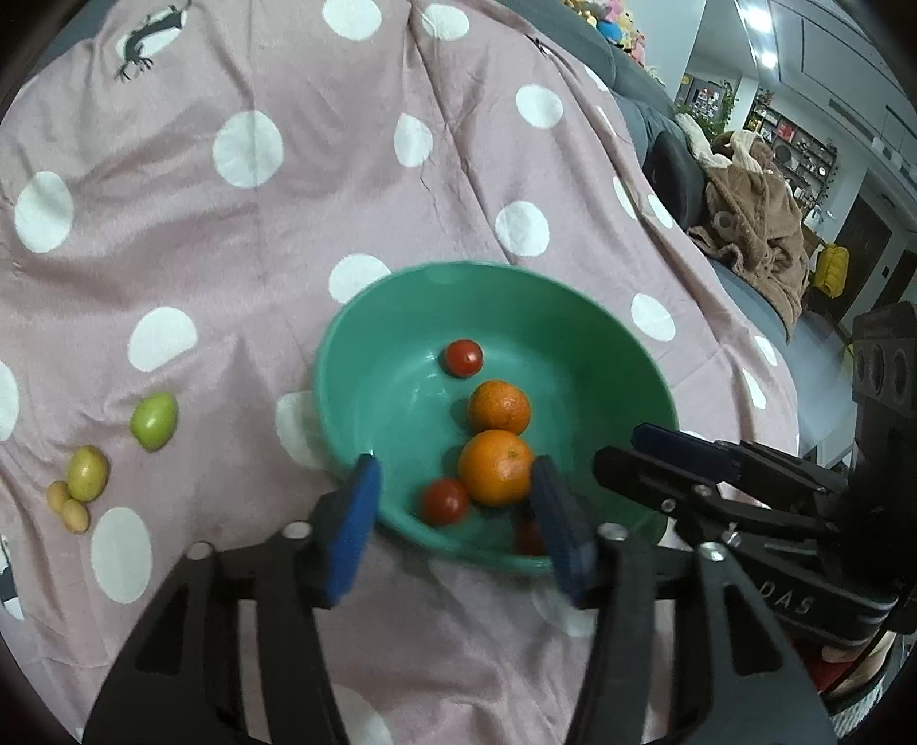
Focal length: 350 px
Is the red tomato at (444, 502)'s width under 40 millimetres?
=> yes
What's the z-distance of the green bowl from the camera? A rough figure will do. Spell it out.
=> two hundred thirty-eight millimetres
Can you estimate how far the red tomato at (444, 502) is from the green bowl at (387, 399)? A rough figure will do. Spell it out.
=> eighty-eight millimetres
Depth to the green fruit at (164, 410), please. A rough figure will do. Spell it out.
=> one hundred eighty-two millimetres
